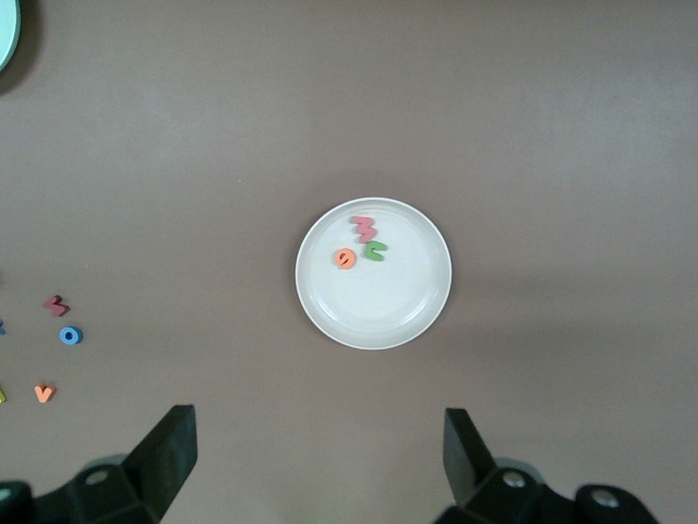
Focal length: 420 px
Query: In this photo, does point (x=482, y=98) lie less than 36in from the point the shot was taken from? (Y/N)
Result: Y.
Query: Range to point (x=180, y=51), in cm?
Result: 51.3cm or so.
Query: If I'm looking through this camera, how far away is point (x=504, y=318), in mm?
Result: Depth: 570mm.
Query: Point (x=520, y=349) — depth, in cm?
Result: The depth is 57.7cm.
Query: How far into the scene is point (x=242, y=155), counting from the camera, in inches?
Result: Looks like 21.1in.
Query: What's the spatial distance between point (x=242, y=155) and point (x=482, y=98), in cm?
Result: It comes to 30.8cm.
